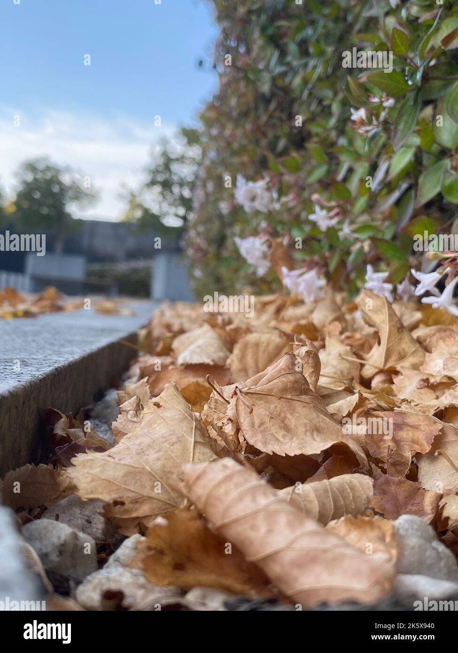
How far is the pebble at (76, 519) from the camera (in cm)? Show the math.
Edge pixels: (51, 506), (117, 534)
Actual span ≈ 3.1 cm
Apparent span = √((117 − 51)² + (534 − 506)²) = 72 px
Focal length ≈ 480 px
Depth = focal length × actual span / apparent span = 480 × 3.1 / 72 = 20.7 cm
